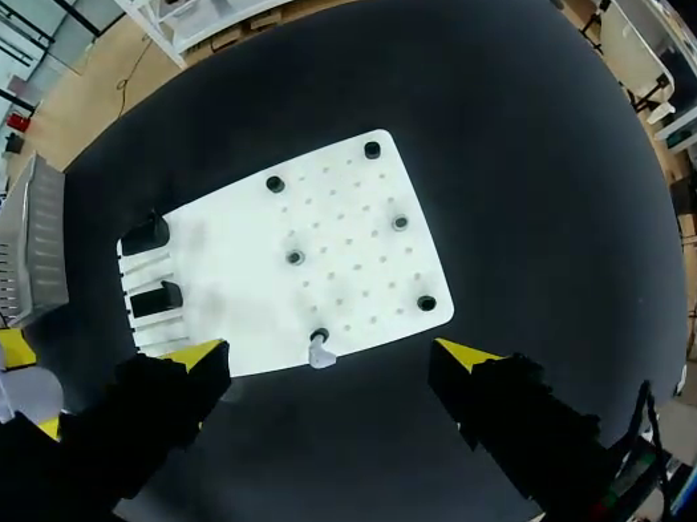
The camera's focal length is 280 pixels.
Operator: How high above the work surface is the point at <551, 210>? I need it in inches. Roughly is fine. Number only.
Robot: 0
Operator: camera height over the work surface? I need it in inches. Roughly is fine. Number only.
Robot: 8
